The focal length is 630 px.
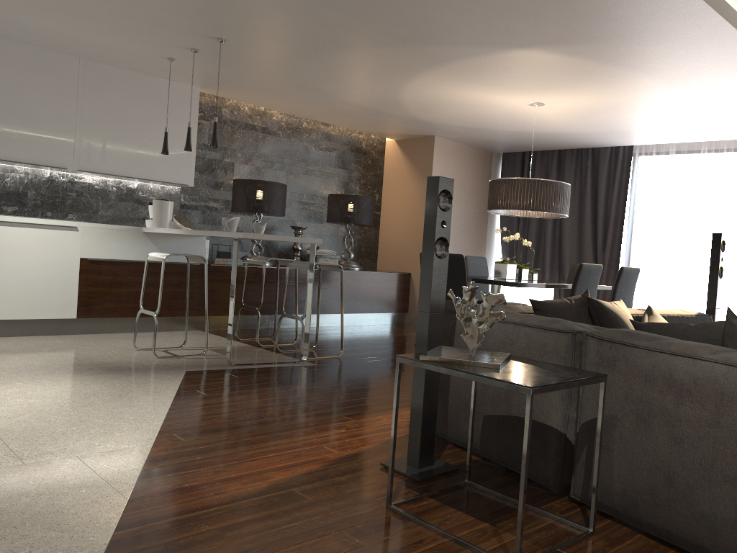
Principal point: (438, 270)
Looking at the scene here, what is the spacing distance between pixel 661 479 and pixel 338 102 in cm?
561

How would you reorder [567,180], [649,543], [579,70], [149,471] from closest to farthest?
[649,543], [149,471], [579,70], [567,180]

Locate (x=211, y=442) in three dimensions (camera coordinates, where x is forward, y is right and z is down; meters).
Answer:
(2.91, -1.04, 0.79)

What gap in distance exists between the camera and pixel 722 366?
202 cm

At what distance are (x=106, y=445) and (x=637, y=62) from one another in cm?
426

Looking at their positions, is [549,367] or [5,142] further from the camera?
[5,142]

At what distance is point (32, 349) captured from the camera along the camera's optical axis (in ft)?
15.7

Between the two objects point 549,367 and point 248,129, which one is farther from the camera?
point 248,129

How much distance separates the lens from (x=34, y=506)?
82.8 inches

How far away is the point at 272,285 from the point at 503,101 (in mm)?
3158

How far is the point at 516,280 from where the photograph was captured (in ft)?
19.6

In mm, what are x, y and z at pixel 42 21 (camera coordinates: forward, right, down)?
(4856, -3036, -1903)

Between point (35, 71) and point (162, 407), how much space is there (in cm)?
382

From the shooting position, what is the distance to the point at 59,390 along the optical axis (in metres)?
3.64

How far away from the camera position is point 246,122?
7.37 metres

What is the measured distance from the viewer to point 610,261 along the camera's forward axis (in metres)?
8.42

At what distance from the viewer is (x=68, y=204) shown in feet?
19.9

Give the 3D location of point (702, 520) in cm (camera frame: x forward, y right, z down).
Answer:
(200, 83, 79)

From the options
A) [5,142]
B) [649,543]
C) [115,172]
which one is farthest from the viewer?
[115,172]

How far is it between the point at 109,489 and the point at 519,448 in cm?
158

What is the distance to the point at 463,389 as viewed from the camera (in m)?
2.97

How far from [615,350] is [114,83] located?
5608mm

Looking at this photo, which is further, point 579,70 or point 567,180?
point 567,180
